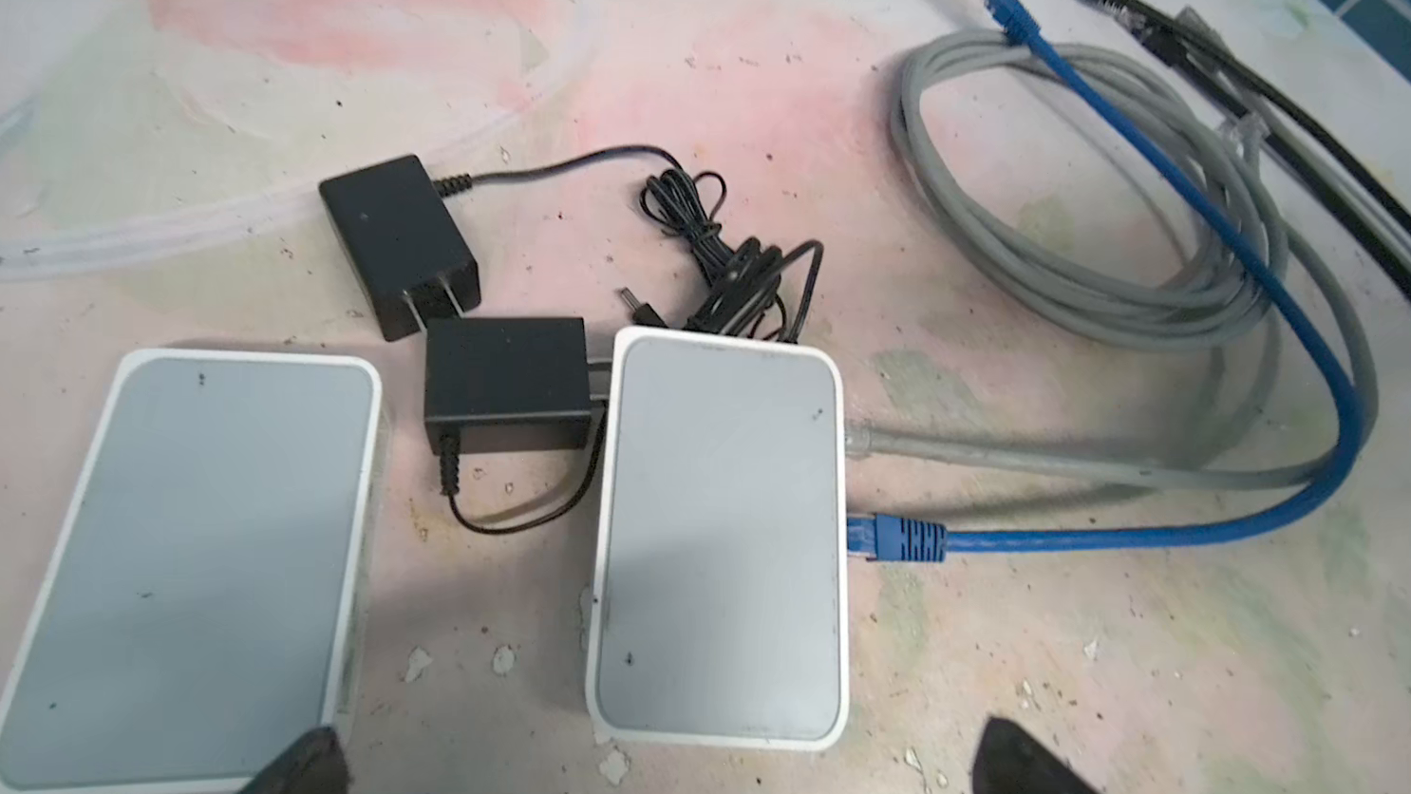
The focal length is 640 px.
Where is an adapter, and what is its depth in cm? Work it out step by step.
Location: (391, 219)
Endpoints: (353, 265), (452, 220)
Apparent size = sqrt((452 - 353)^2 + (265 - 220)^2) = 109 px
Actual size ≈ 3.4 cm
Depth = focal length * actual size / apparent size = 640 * 3.4 / 109 = 20.0 cm
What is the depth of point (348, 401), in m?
0.19
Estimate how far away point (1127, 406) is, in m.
0.27
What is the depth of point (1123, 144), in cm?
34.7
